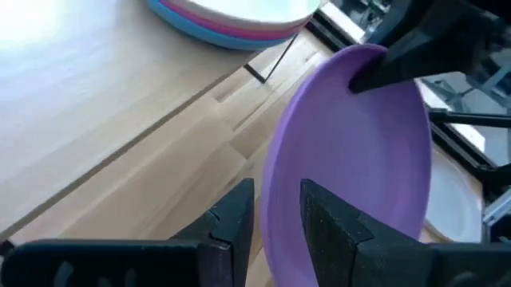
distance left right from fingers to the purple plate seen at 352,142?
In the left-right direction, the purple plate seen at 352,142 is displaced from the claw by 7 cm to the right.

